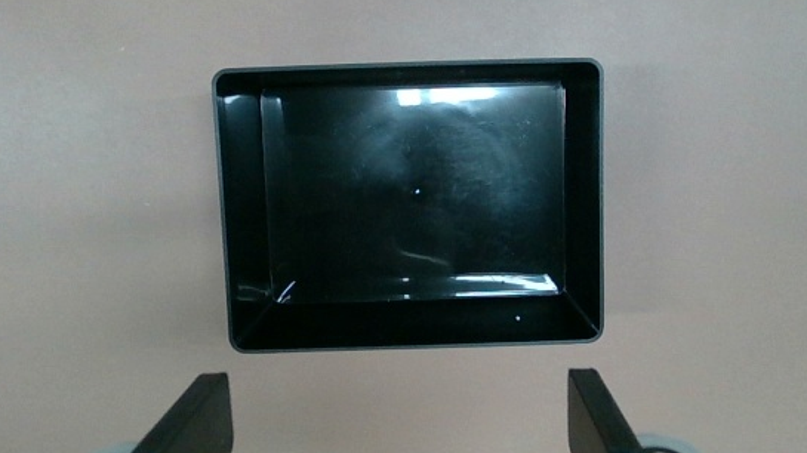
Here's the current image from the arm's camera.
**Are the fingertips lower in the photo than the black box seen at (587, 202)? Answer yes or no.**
yes

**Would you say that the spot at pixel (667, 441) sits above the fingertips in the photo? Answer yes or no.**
no

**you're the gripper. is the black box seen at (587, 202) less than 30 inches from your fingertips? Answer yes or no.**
yes

